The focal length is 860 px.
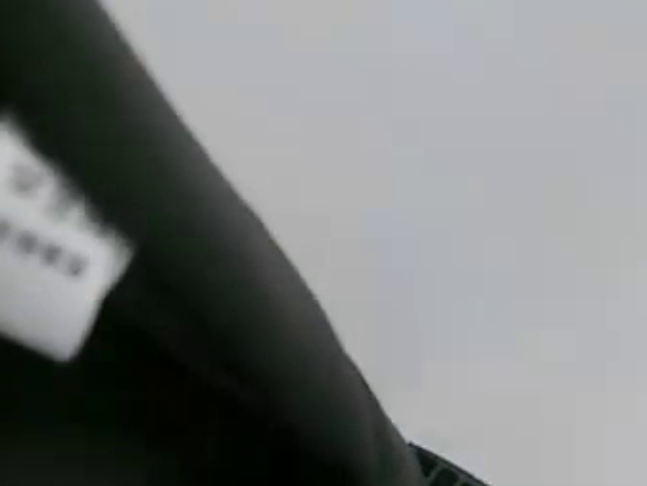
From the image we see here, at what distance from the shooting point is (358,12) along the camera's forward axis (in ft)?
1.62

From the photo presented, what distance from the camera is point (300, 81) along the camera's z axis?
50.3 cm

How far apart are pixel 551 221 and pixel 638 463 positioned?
0.14 metres

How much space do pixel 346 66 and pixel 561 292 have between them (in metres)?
0.17

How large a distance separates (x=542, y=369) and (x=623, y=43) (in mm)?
178

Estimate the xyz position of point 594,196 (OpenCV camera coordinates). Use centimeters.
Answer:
(14.3, -2.5, 44.8)

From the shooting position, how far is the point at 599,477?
44.4 cm

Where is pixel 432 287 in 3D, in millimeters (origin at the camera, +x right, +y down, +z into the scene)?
(60, 24, 473)

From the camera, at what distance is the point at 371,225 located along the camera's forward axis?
48.6 cm

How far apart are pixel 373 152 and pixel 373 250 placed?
0.06 meters

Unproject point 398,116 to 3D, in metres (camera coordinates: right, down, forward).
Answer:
(0.042, -0.070, 0.485)

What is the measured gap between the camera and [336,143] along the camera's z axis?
49.4 centimetres

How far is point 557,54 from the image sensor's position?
455mm

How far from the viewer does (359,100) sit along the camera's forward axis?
493 mm

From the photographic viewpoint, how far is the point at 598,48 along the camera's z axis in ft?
1.48

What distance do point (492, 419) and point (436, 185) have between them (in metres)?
0.13

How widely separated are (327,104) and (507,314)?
0.509ft

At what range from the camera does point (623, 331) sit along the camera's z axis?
44.7 cm
